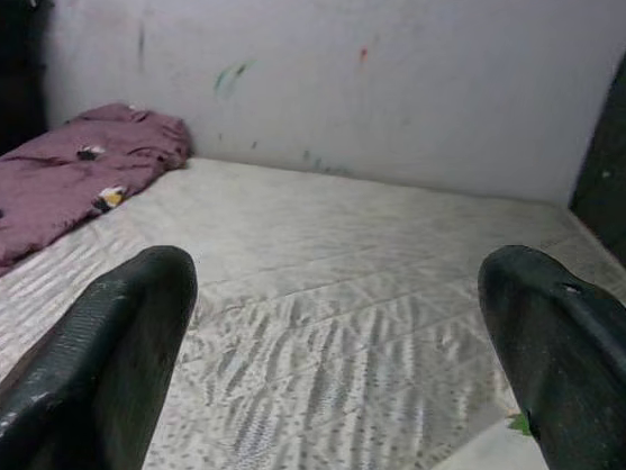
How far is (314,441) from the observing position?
56.7 cm

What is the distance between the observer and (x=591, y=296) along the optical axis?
72 mm

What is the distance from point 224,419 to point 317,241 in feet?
1.804

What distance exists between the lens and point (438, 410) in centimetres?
63.1

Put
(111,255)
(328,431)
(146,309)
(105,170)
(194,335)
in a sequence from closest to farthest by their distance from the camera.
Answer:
1. (146,309)
2. (328,431)
3. (194,335)
4. (111,255)
5. (105,170)

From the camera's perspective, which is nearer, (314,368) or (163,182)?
(314,368)

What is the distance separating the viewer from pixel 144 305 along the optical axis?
0.074m

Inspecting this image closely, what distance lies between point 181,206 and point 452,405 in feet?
2.719

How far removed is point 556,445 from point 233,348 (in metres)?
0.670

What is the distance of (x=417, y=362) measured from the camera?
0.717 m

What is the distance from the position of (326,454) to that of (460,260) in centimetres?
62.0

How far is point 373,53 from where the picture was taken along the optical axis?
4.489ft

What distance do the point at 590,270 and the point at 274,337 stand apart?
0.762 meters

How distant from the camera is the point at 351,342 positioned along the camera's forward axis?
74.8cm

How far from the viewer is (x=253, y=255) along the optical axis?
38.62 inches

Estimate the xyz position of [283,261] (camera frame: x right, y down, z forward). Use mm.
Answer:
(-62, 56, 971)

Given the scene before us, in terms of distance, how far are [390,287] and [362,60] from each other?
30.75 inches

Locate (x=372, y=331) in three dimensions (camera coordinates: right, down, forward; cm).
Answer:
(10.1, 16.3, 77.9)

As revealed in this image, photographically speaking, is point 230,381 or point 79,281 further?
point 79,281

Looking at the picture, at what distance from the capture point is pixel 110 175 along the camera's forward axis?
49.44 inches

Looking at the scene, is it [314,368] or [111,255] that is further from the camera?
[111,255]

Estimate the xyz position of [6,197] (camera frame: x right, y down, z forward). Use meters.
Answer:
(-0.738, -0.091, 1.098)

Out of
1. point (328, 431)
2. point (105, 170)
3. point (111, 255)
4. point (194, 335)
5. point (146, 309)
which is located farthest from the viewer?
point (105, 170)
